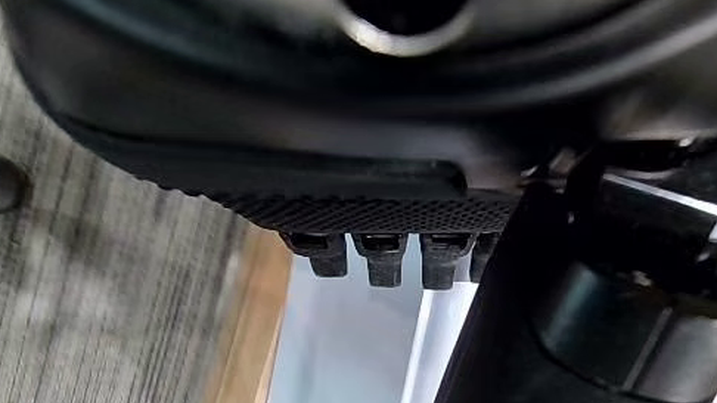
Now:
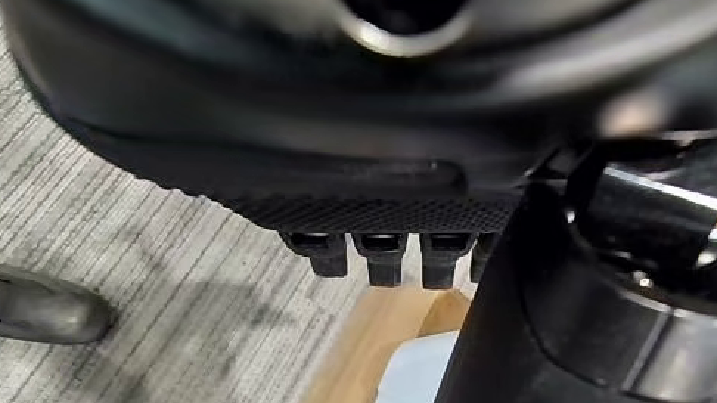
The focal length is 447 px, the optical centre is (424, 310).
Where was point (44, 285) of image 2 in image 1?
out of view
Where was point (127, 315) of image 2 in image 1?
[34, 173]
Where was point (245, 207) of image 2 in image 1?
on the gripper
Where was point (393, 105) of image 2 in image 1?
on the gripper
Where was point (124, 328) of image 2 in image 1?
[37, 187]
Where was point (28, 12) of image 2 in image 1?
on the gripper
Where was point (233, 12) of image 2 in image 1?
on the gripper
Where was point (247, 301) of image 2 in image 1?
hidden
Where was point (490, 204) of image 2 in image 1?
on the gripper
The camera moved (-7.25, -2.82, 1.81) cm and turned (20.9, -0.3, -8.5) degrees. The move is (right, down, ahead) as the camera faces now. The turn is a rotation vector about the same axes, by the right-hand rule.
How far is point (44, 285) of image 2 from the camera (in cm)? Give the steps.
Same point in image 1: out of view, so can't triangulate
Depth by eye ≈ 42.1 cm
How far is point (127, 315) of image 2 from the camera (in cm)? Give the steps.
Same point in image 1: (34, 173)
Lens distortion: small
Corrected for the turn = (34, 173) rotated by (-20.9, 0.3, 8.5) degrees = (73, 288)
Shift in x = 73 - 127 = -54 px
Pixels from centre = 73 - 424 = -351 px
Depth = (focal length * move right - pixels from centre * move ahead) / shift = (447 * (-7.25) - (-351) * 1.81) / (-54) = (-3240.75 - (-635.31)) / (-54) = -2605.44 / (-54) = 48.2 cm
